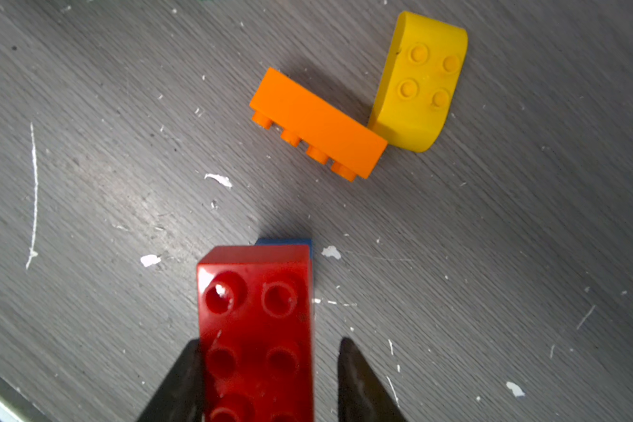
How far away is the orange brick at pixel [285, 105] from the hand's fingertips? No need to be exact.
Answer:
roughly 4in
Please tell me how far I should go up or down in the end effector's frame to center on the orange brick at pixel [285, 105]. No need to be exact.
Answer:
up 2in
